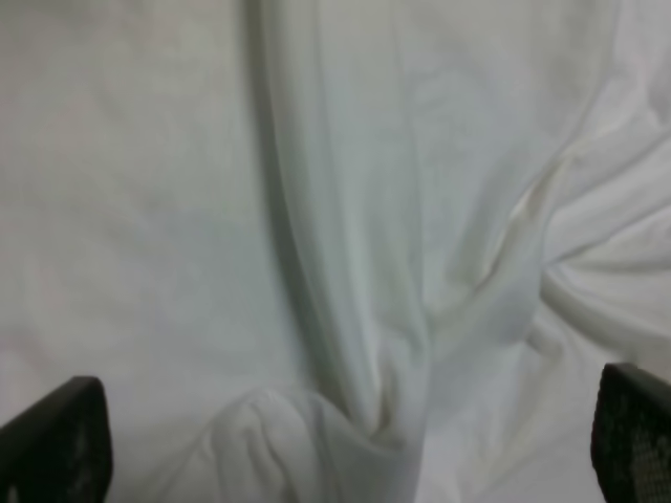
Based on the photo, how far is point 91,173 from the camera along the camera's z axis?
226mm

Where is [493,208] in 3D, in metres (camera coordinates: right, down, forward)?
(0.063, -0.018, 0.260)

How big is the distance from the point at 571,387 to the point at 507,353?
0.036 m

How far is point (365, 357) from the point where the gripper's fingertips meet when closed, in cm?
10.4

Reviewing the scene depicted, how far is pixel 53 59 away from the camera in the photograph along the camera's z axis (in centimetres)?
21.6

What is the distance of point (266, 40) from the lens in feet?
0.744

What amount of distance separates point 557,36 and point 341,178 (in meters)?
0.105

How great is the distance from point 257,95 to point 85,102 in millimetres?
59

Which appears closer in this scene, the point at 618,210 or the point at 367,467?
the point at 367,467

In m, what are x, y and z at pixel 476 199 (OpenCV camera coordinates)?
(0.056, -0.021, 0.258)

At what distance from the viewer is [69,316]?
9.18 inches

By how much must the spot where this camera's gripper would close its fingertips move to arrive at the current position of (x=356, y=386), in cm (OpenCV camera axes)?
(0.4, 1.8, 10.5)

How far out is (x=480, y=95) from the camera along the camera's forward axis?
0.254 meters

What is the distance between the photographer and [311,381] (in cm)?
24.8

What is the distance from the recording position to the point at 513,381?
28.1 centimetres

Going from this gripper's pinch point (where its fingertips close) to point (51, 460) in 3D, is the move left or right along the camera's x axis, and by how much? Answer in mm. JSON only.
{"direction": "left", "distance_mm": 47}

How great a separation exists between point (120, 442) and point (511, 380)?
0.163 meters

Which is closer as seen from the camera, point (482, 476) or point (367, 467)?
point (367, 467)

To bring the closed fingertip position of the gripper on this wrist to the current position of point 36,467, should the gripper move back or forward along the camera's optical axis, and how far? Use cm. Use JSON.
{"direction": "back", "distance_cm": 2.5}

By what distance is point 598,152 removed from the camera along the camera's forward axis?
0.874 feet

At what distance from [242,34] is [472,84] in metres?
0.090

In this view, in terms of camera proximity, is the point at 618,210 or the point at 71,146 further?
the point at 618,210

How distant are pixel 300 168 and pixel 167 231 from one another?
2.13 inches

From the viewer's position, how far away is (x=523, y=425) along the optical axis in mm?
284

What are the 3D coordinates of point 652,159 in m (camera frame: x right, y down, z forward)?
(0.135, -0.040, 0.277)
